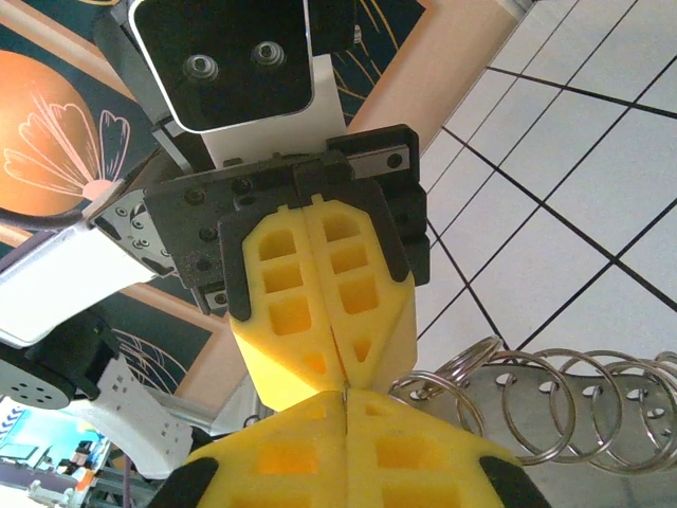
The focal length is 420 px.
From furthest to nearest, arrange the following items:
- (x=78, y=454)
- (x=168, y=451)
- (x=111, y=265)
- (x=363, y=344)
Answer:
(x=78, y=454) → (x=168, y=451) → (x=111, y=265) → (x=363, y=344)

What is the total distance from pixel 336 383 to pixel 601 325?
244 millimetres

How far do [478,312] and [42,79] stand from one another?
68.9cm

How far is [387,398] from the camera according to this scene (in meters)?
0.08

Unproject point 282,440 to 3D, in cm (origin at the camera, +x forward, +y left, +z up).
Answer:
(7.0, 0.9, -3.1)

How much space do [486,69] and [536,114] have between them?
0.20 metres

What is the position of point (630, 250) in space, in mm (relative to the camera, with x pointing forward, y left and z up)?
(277, -196, 5)

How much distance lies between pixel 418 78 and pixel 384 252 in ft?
2.03

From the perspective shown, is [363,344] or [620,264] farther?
[620,264]

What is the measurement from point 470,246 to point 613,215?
0.486 feet

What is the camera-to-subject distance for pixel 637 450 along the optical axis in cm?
21.2

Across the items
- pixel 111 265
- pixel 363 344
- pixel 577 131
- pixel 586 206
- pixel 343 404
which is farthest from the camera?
pixel 577 131

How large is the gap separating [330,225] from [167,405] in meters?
0.92

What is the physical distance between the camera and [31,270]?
11.24 inches

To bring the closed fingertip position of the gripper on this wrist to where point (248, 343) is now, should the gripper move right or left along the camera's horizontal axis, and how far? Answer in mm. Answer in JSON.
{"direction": "left", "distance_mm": 25}

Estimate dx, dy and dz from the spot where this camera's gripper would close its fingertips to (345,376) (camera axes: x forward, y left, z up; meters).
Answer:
(0.008, 0.000, 0.006)

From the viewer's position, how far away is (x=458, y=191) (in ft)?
1.66

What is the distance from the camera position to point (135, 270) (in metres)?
0.27

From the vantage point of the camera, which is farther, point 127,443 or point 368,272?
point 127,443

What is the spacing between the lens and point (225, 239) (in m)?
0.12

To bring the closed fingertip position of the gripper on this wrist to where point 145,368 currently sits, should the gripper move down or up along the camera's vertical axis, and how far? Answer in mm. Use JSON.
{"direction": "down", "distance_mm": 205}

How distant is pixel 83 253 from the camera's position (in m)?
0.27

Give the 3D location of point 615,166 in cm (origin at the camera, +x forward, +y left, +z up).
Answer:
(32.1, -21.5, 7.1)

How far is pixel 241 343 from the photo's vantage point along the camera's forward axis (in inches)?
4.30

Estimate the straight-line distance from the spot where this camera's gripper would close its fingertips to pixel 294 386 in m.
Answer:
0.02

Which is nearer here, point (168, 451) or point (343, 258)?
point (343, 258)

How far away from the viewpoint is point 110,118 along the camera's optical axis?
649mm
